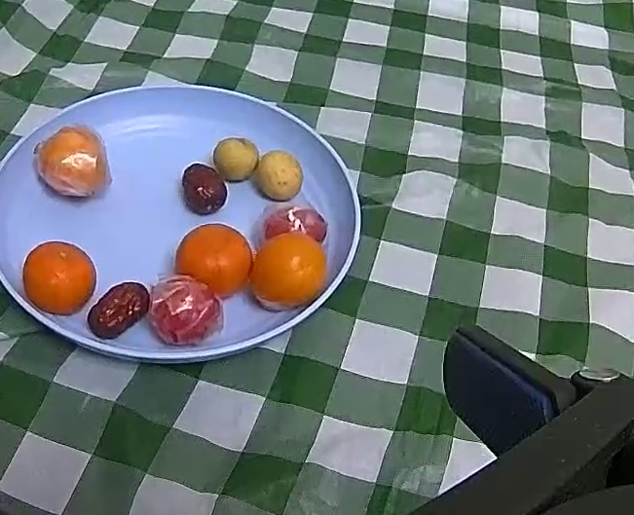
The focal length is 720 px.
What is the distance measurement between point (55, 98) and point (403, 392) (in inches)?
11.33

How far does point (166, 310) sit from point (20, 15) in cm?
28.6

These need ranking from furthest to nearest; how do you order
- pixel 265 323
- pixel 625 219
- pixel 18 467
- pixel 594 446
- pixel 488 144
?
pixel 488 144
pixel 625 219
pixel 265 323
pixel 18 467
pixel 594 446

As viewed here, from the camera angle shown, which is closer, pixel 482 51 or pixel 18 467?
pixel 18 467

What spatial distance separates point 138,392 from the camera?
32.0cm

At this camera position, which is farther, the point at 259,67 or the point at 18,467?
the point at 259,67

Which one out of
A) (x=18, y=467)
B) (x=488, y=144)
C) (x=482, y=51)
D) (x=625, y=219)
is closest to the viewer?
(x=18, y=467)

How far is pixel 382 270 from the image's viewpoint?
1.272 feet

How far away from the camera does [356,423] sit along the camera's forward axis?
324 mm

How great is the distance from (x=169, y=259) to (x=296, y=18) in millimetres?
252

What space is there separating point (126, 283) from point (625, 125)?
1.189 ft

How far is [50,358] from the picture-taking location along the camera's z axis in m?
0.323

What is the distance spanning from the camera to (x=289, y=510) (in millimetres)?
288

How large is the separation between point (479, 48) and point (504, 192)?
154 mm

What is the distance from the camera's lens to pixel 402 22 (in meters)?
0.544

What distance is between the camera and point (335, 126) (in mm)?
461

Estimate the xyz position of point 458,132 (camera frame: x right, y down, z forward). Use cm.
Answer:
(9.3, -7.9, 46.6)

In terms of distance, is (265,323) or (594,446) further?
(265,323)

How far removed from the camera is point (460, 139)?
462 millimetres

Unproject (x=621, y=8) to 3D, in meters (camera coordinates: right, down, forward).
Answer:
(0.267, -0.201, 0.558)

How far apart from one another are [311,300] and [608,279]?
17.6 cm

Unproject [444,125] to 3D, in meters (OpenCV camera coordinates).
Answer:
(0.085, -0.085, 0.472)

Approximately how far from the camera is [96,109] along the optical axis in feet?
1.361
